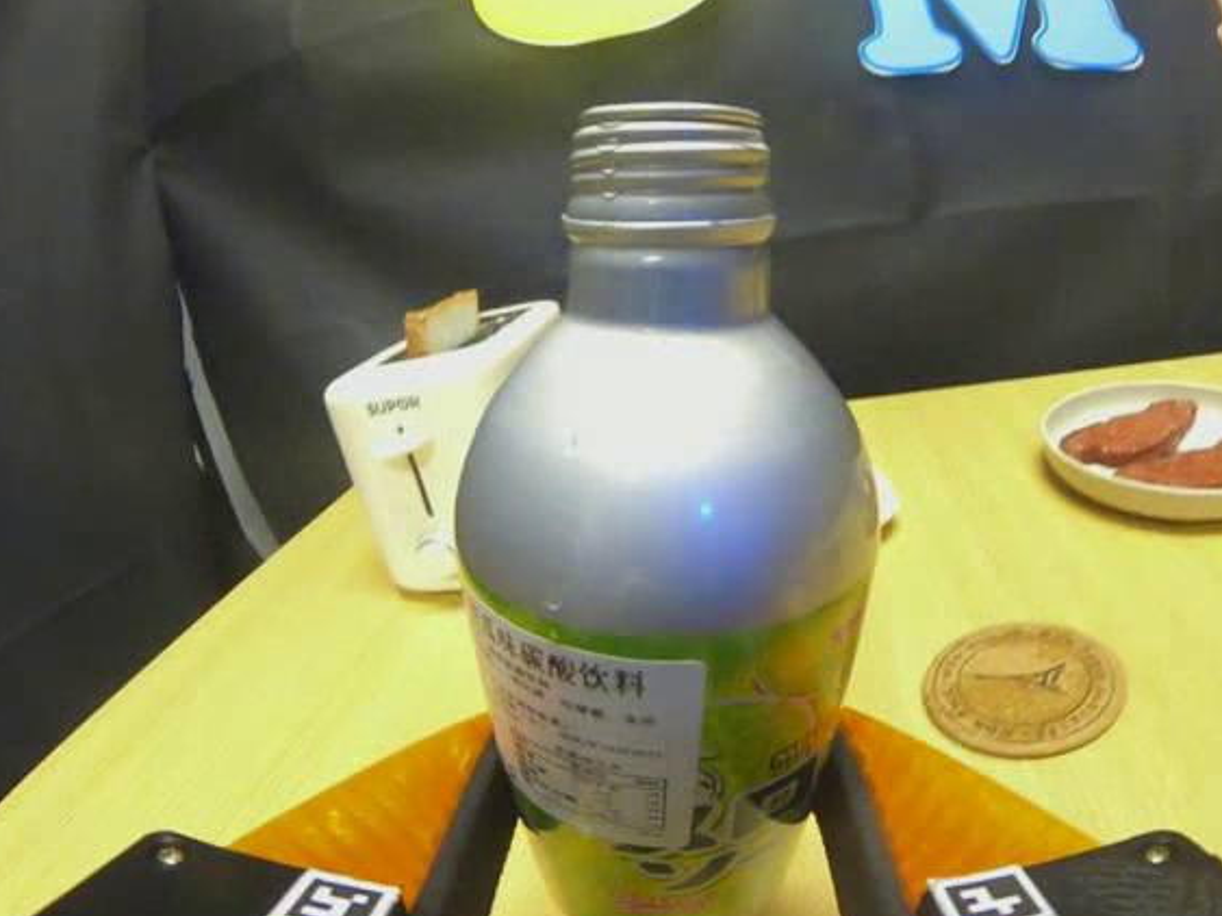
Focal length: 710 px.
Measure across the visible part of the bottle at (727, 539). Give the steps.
Physical size ≈ 5.8 cm
Edges: (461, 483), (873, 570)
Size in pixels = √((873 - 461)² + (570 - 483)²) = 421 px
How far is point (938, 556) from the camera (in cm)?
38.3
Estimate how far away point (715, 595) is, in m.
0.08
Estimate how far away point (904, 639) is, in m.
0.32
